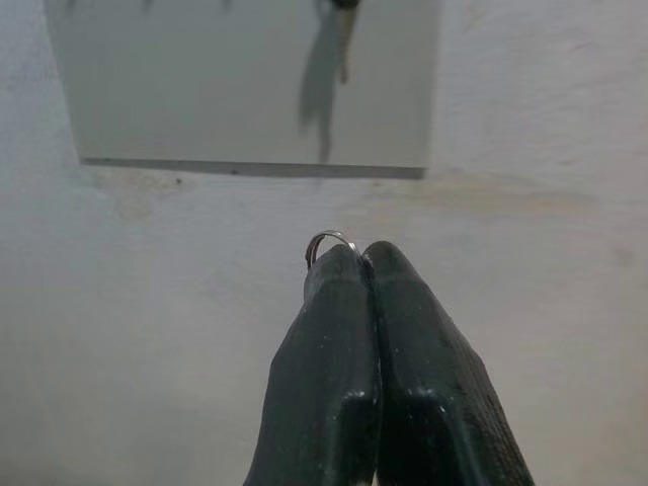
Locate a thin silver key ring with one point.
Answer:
(330,241)

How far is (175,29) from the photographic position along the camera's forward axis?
282mm

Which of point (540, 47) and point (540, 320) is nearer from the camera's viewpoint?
point (540, 47)

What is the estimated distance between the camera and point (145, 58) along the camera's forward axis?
0.972ft

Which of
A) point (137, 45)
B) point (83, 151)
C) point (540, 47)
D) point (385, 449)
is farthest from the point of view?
point (83, 151)

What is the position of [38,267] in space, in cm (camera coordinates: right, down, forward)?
(-28.7, 3.0, 41.2)

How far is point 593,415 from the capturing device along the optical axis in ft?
1.160

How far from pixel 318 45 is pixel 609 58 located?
0.577 feet

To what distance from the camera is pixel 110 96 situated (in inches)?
12.45

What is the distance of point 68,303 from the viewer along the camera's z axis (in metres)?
0.425

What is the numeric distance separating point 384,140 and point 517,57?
95 mm

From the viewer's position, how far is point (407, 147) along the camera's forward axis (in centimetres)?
28.8

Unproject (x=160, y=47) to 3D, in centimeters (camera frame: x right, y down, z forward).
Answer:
(-11.6, -13.5, 29.0)

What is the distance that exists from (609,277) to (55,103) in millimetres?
448

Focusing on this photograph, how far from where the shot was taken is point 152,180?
34.2 cm

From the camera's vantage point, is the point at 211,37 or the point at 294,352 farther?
the point at 211,37

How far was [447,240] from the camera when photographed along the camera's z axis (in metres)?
0.312

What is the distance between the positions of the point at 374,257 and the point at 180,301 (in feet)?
1.114
